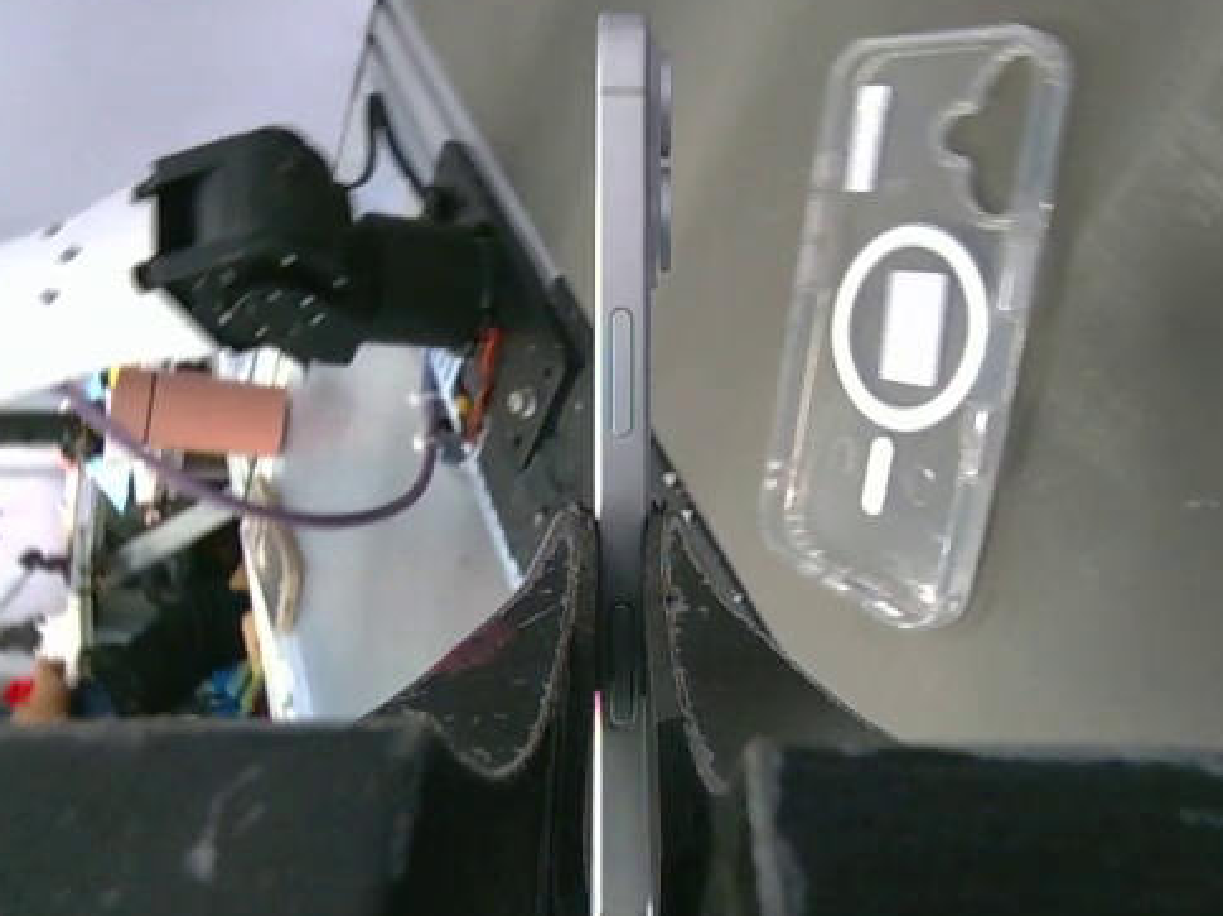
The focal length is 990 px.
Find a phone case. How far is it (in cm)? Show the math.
Location: (916, 281)
Endpoints: (863, 603), (958, 30)
Size in pixels = sqrt((958 - 863)^2 + (603 - 30)^2) = 581 px
Real size: about 15.7 cm
Depth = focal length * real size / size in pixels = 990 * 15.7 / 581 = 26.8 cm
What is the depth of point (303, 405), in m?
0.81
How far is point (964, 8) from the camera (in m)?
0.26
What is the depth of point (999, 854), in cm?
3.1
